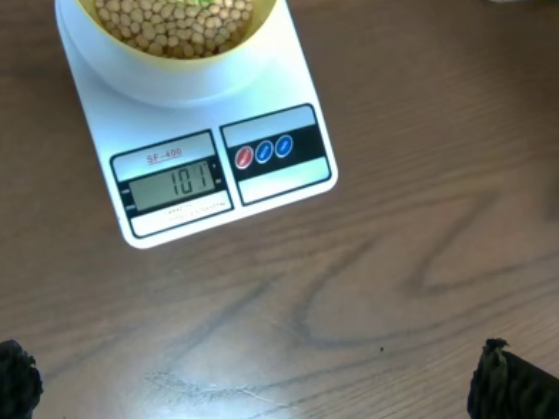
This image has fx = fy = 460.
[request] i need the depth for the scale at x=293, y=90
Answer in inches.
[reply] 12.6 inches
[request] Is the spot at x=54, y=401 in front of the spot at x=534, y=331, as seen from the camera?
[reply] Yep
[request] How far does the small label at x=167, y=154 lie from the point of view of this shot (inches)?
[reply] 11.7 inches
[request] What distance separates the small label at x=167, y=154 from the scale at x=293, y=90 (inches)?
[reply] 3.8 inches
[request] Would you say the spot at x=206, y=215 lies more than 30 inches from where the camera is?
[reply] Nope
